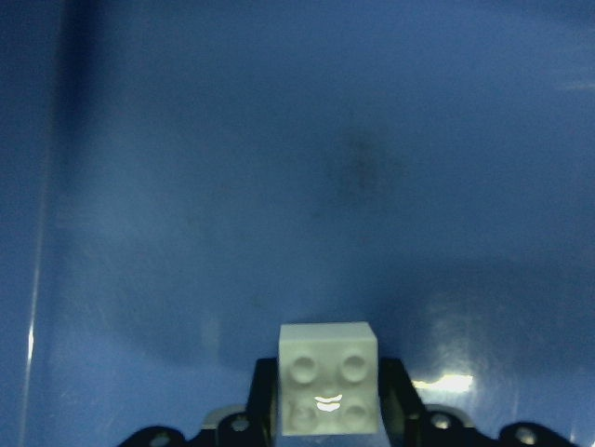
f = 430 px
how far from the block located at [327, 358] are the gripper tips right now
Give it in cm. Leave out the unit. 2.4
